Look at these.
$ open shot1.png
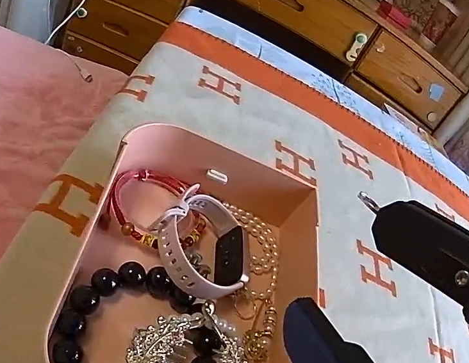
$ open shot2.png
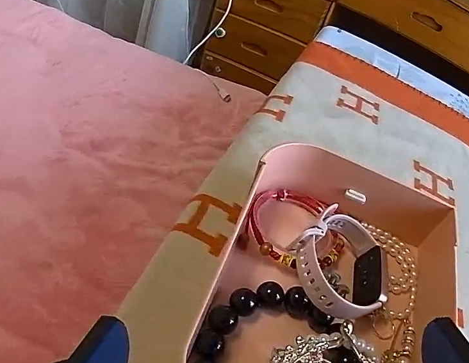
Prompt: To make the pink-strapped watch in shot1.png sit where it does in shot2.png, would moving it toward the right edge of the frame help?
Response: yes

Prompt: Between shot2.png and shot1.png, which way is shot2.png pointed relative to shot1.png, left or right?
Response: left

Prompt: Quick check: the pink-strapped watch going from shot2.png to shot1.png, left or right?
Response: left

